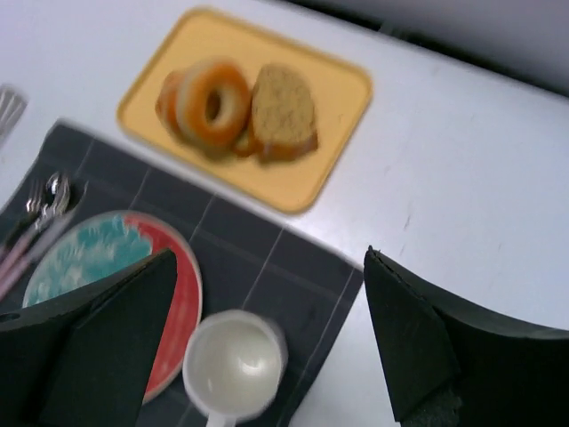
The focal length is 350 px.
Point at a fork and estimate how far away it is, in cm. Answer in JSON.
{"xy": [12, 101], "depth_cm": 51.7}
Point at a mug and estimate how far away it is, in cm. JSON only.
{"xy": [236, 356], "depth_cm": 31.2}
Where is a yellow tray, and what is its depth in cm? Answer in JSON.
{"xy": [204, 33], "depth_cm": 50.6}
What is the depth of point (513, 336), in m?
0.059
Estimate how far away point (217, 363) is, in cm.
30.3
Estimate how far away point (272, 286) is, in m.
0.402
